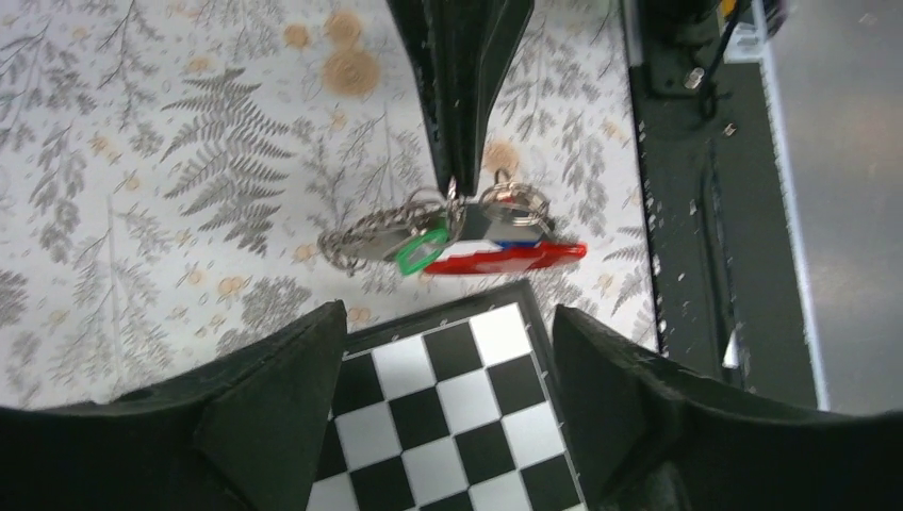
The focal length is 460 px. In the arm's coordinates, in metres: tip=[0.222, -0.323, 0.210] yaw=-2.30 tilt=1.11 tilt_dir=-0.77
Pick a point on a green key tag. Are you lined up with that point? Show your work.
Green key tag: pixel (415, 256)
Going straight down, the gripper lands at: (432, 347)
Gap right in the image ~ -0.011 m
Gap up in the image ~ 0.024 m
Image right, in the arm's axes = (cos(yaw), sin(yaw)) = (cos(-2.30), sin(-2.30)) = (-0.666, -0.746)
Image up, in the arm's axes = (-sin(yaw), cos(yaw)) = (0.746, -0.666)
Move = gap right * image right + gap up * image up = -0.011 * (-0.666, -0.746) + 0.024 * (0.746, -0.666) = (0.025, -0.008) m
Goal = tip + move = (0.222, -0.323) + (0.025, -0.008) = (0.247, -0.331) m
Length of the move = sqrt(0.025**2 + (-0.008)**2) = 0.026 m
Lined up (within 0.02 m)? 0.026 >= 0.02, so no
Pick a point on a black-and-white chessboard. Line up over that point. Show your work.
Black-and-white chessboard: pixel (443, 442)
Going straight down, the gripper lands at: (432, 347)
Gap right in the image ~ 0.009 m
Gap up in the image ~ -0.062 m
Image right, in the arm's axes = (cos(yaw), sin(yaw)) = (cos(-2.30), sin(-2.30)) = (-0.666, -0.746)
Image up, in the arm's axes = (-sin(yaw), cos(yaw)) = (0.746, -0.666)
Move = gap right * image right + gap up * image up = 0.009 * (-0.666, -0.746) + (-0.062) * (0.746, -0.666) = (-0.052, 0.035) m
Goal = tip + move = (0.222, -0.323) + (-0.052, 0.035) = (0.170, -0.288) m
Length of the move = sqrt((-0.052)**2 + 0.035**2) = 0.063 m
Lined up before moving (within 0.02 m)? 0.063 >= 0.02, so no
